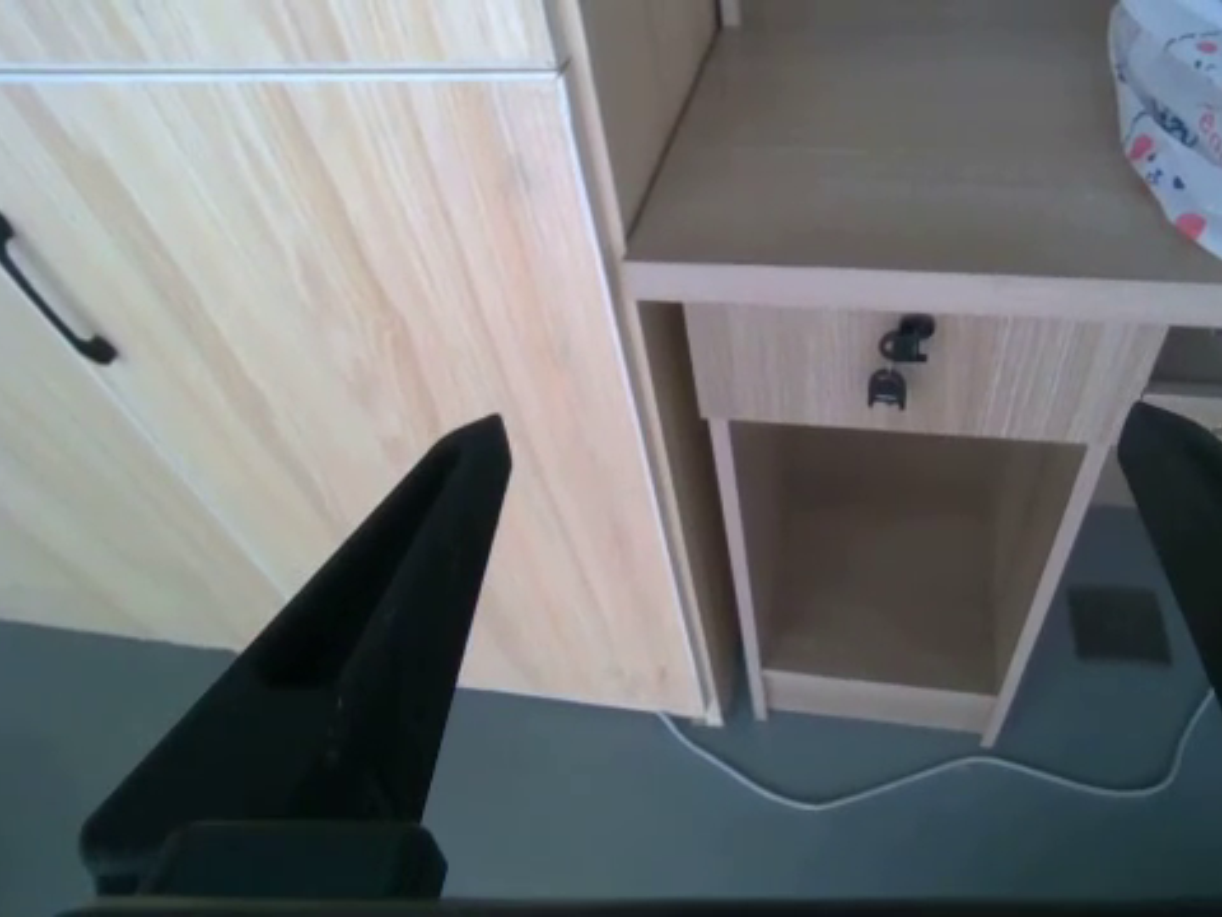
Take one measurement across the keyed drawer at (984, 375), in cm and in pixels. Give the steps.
Physical size ~ 28.0 cm
Opposite edges: (693, 357), (1142, 386)
Size in the image = sqrt((1142 - 693)**2 + (386 - 357)**2) = 450 px
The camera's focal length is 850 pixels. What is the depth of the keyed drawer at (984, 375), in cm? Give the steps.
Distance = focal length * physical size / size in the image = 850 * 28.0 / 450 = 52.9 cm
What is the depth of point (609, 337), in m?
0.530
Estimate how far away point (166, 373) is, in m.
0.620
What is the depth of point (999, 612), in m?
0.905
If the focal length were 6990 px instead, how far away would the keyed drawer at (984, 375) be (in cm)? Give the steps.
Distance = focal length * physical size / size in the image = 6990 * 28.0 / 450 = 434.9 cm
